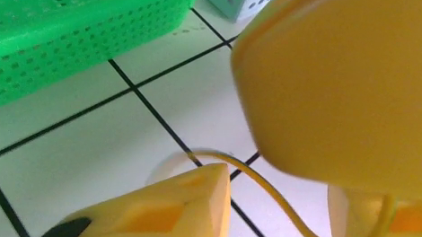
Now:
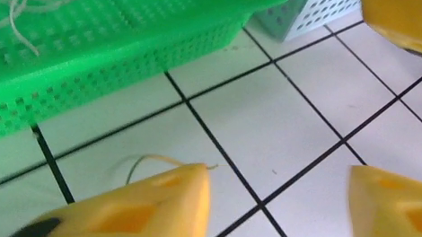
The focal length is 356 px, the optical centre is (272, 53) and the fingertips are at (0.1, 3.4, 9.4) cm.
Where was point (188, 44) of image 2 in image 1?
[130, 25]
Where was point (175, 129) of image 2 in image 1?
[124, 119]
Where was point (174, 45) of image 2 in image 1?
[114, 26]
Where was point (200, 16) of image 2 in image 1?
out of view
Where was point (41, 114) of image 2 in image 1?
out of view
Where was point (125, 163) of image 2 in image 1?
[70, 159]
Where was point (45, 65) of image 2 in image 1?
out of view
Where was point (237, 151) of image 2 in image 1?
[194, 137]
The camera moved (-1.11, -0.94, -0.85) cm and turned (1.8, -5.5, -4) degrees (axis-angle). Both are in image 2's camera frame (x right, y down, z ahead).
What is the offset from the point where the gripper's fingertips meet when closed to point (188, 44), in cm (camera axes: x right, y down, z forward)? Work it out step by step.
In image 1: (130, 25)
Lens distortion: small
With the camera's turn undone = (130, 25) rotated by (-1.8, 5.5, 4) degrees = (170, 29)
Parallax in x = 170 - 188 = -18 px
Pixels from centre = 170 - 272 = -102 px
Depth = (focal length * move right - pixels from centre * move ahead) / parallax = (356 * (-1.11) - (-102) * (-0.85)) / (-18) = (-395.16 - 86.7) / (-18) = -481.86 / (-18) = 26.8 cm
Right of the camera = (x - centre x) * depth / focal length = (188 - 272) * 26.8 / 356 = -6.3 cm
Down from the camera = (y - centre y) * depth / focal length = (44 - 53) * 26.8 / 356 = -0.7 cm
Offset = (right, down, depth) - fingertips = (-6.3, -0.7, 26.8) - (0.1, 3.4, 9.4) = (-6.4, -4.1, 17.4) cm
Between the fingers? no
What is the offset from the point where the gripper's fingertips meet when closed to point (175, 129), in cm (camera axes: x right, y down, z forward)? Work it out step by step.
In image 1: (124, 119)
Lens distortion: small
With the camera's turn undone = (124, 119) rotated by (-1.8, 5.5, 4) degrees = (157, 119)
Parallax in x = 157 - 175 = -18 px
Pixels from centre = 157 - 272 = -115 px
Depth = (focal length * move right - pixels from centre * move ahead) / parallax = (356 * (-1.11) - (-115) * (-0.85)) / (-18) = (-395.16 - 97.75) / (-18) = -492.91 / (-18) = 27.4 cm
Right of the camera = (x - centre x) * depth / focal length = (175 - 272) * 27.4 / 356 = -7.5 cm
Down from the camera = (y - centre y) * depth / focal length = (129 - 53) * 27.4 / 356 = 5.8 cm
Offset = (right, down, depth) - fingertips = (-7.5, 5.8, 27.4) - (0.1, 3.4, 9.4) = (-7.6, 2.4, 18.0) cm
Between the fingers? no
